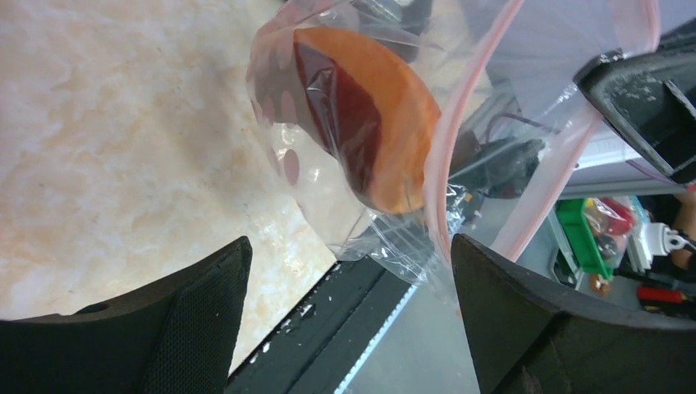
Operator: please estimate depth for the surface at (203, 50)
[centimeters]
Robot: Around 36.9 centimeters
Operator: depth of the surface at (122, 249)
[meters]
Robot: Around 0.313 meters
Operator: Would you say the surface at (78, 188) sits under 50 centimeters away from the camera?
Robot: Yep
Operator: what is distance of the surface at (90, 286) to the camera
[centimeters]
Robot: Around 29.7 centimeters
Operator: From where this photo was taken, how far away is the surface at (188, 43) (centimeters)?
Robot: Around 36.0 centimeters
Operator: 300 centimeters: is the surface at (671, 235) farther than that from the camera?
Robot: Nope
